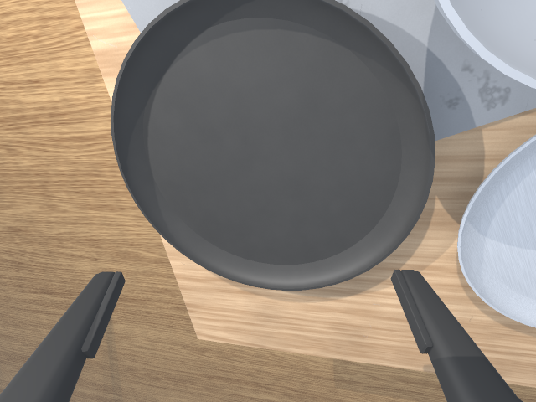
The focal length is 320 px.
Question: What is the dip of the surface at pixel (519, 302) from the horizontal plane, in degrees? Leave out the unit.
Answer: 25

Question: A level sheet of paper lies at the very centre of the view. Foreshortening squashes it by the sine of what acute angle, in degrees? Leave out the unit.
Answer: 55

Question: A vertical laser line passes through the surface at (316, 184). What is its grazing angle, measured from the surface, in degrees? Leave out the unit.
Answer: 90

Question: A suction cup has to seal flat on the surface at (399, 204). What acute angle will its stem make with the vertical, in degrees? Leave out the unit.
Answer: 28

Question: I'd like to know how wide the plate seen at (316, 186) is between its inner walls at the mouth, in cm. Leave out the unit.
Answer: 22

